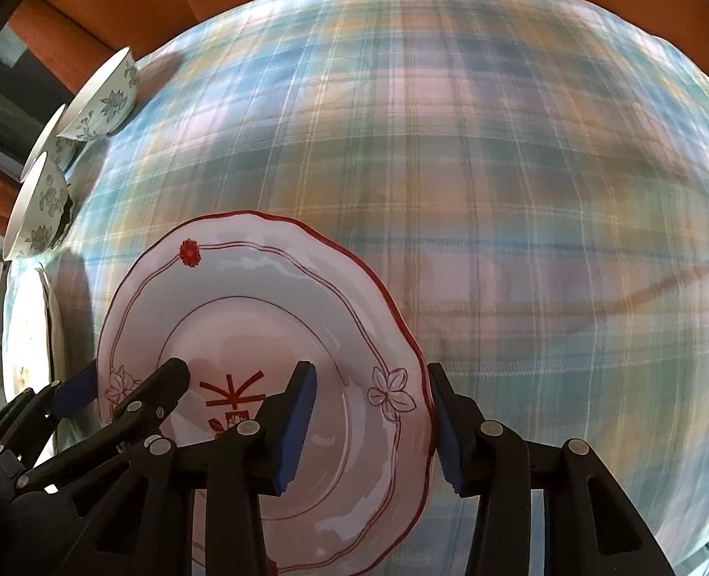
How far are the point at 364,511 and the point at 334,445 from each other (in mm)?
31

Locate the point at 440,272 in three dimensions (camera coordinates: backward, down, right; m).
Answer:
(-0.134, -0.007, 0.039)

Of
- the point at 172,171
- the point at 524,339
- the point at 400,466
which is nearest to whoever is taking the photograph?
the point at 400,466

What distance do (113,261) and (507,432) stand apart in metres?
0.263

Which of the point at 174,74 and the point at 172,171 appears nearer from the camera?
the point at 172,171

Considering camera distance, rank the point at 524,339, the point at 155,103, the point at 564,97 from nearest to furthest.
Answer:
1. the point at 524,339
2. the point at 564,97
3. the point at 155,103

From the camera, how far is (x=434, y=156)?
147mm

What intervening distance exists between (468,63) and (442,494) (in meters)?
0.262

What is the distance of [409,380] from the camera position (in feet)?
0.316

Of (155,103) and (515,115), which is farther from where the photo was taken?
(155,103)

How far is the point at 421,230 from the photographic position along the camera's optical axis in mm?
140

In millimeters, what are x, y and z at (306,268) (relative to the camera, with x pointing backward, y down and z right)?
(-114, -7, -18)

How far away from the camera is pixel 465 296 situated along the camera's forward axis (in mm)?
129

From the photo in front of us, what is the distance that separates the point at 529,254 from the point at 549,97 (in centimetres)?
12.3

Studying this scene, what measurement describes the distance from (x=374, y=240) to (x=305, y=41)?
20.0 cm

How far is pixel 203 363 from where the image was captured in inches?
5.25

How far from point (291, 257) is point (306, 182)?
0.062 metres

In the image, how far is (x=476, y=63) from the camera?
15.7cm

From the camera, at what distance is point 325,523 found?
95 mm

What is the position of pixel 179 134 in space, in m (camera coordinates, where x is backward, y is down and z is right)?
(-0.194, -0.125, -0.144)

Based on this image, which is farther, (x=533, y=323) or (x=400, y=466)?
(x=533, y=323)

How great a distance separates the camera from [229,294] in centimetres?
13.2

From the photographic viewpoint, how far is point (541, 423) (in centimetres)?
11.0
